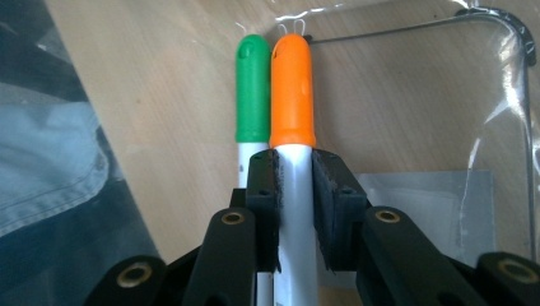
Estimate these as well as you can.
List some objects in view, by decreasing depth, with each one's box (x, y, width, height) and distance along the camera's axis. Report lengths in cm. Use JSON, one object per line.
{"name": "green marker", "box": [236, 34, 38, 272], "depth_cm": 12.3}
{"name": "clear plastic case", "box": [267, 3, 269, 255], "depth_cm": 11.2}

